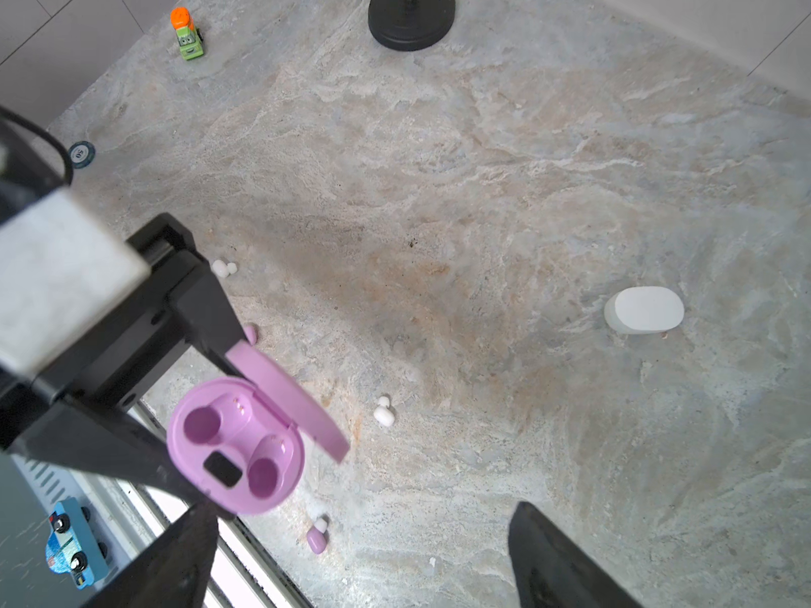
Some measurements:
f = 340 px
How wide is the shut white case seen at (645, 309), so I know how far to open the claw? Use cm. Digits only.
4.3
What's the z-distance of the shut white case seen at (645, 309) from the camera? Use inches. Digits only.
12.5
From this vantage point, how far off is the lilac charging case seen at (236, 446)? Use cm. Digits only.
13.4
